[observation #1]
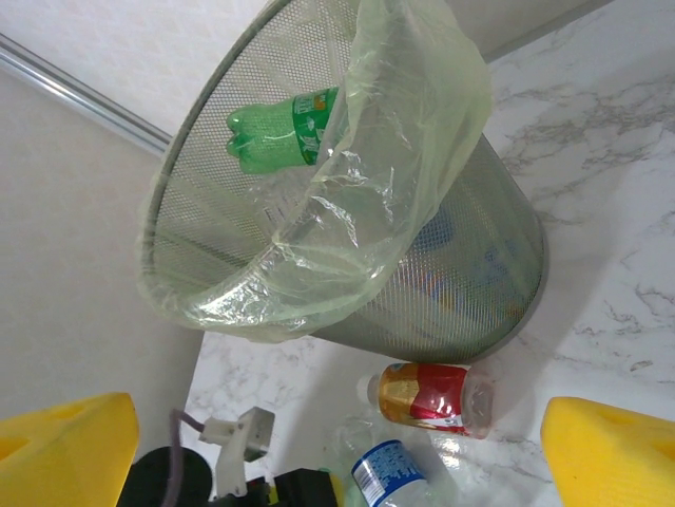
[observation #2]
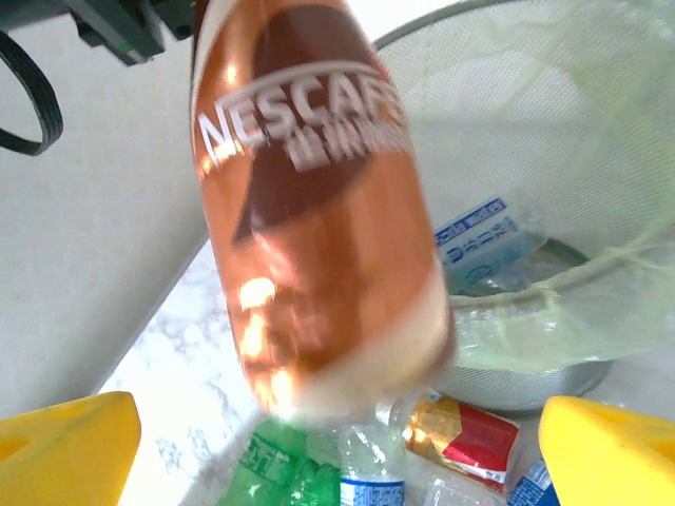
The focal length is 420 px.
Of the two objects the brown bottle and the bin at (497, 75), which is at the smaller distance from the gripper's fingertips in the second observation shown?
The brown bottle.
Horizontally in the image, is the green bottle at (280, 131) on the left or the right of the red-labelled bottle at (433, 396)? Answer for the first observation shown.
Left.
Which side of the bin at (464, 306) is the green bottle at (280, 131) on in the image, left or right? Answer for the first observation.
Left.
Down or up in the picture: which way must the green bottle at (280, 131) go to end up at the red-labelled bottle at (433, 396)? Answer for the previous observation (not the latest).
Down.
